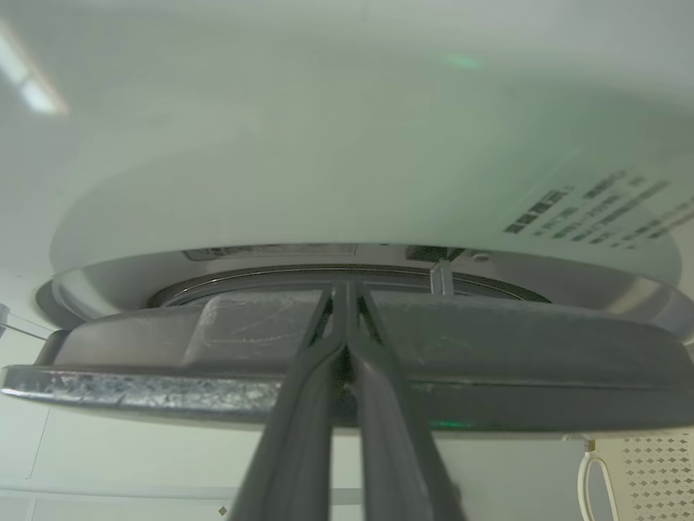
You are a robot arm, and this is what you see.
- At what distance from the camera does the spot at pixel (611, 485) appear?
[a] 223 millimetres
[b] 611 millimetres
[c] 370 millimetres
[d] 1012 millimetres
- c
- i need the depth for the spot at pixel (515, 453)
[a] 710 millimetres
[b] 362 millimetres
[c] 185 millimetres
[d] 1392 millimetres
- a
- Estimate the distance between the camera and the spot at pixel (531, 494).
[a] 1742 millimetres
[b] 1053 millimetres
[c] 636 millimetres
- c
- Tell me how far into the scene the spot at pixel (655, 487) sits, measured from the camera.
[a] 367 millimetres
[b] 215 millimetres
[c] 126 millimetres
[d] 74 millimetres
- a
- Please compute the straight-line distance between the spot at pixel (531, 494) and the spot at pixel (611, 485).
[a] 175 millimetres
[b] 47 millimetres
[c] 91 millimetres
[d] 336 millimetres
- d
